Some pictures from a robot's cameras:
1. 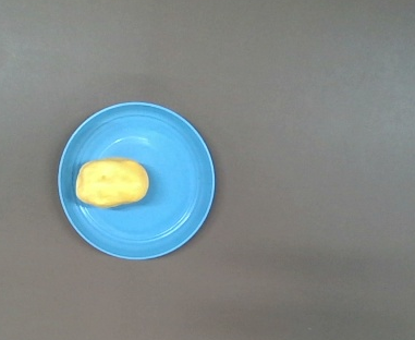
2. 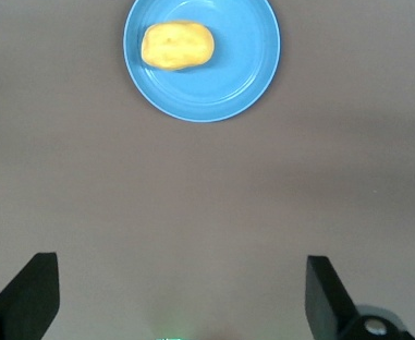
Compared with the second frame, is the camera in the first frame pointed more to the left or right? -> right
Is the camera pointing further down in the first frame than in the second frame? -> no
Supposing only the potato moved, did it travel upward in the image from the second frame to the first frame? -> no
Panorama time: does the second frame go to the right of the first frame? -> no
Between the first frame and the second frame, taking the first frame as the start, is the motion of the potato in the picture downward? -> no
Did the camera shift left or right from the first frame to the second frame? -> left
